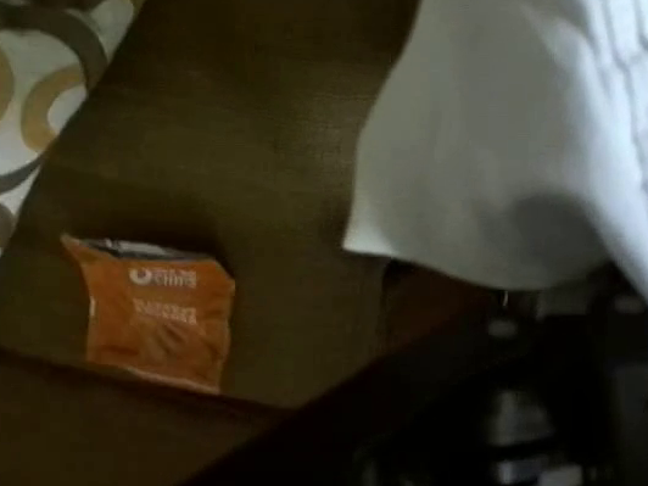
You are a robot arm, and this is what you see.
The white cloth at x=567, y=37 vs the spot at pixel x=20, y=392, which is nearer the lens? The white cloth at x=567, y=37, by the look of it.
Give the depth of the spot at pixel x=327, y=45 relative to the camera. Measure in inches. The camera is 28.3 inches from the spot at pixel x=327, y=45.
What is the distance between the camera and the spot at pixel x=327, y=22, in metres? It's roughly 0.712 metres from the lens.
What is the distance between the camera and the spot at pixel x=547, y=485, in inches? I'd estimate 4.9 inches.
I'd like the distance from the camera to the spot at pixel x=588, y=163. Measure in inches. 4.8 inches, roughly.
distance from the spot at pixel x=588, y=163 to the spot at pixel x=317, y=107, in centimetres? About 62.7 centimetres, straight-line.
